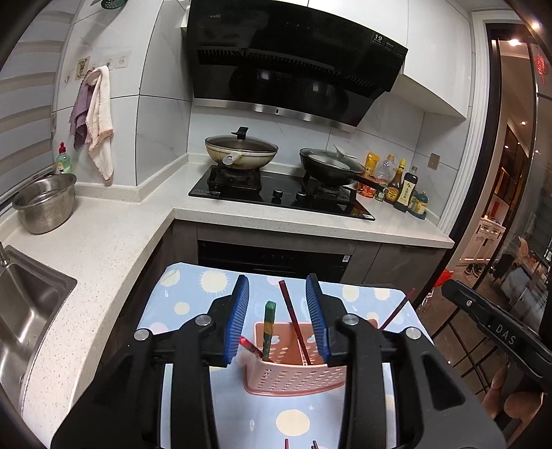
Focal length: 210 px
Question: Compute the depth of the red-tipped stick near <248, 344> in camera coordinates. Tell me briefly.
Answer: 15.9 cm or so.

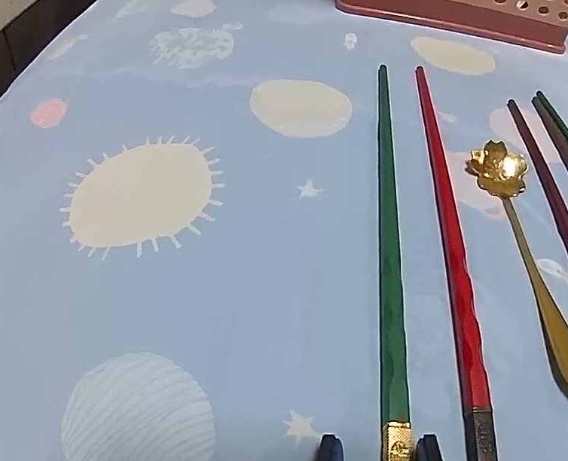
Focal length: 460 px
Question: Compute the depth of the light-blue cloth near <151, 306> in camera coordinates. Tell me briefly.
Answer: 14.7 cm or so.

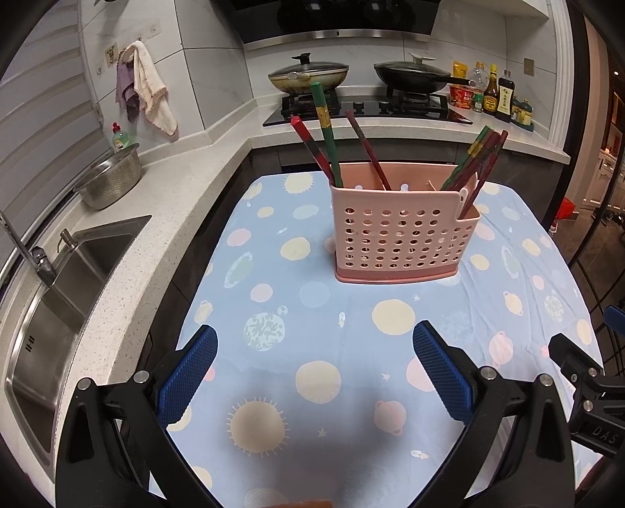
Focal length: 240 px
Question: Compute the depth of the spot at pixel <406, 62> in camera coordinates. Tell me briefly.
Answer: 67.3 cm or so.

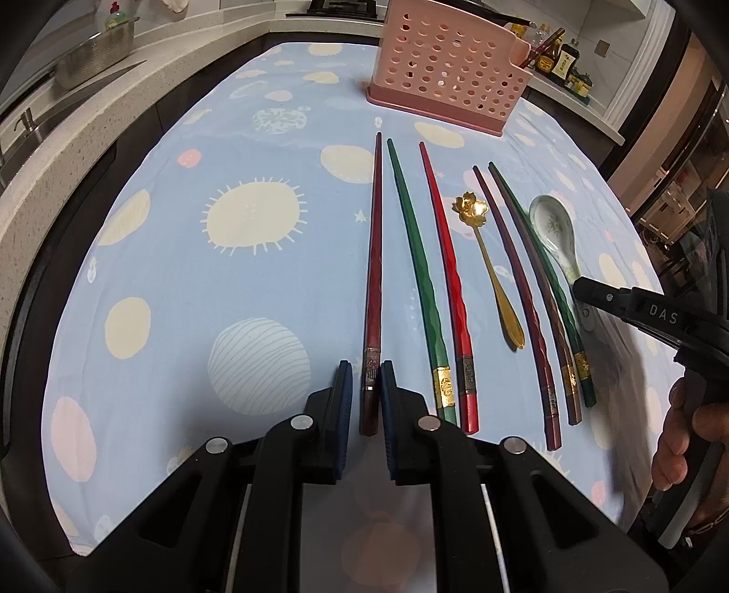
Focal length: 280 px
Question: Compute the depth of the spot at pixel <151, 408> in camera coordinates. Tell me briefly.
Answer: 9.5 cm or so.

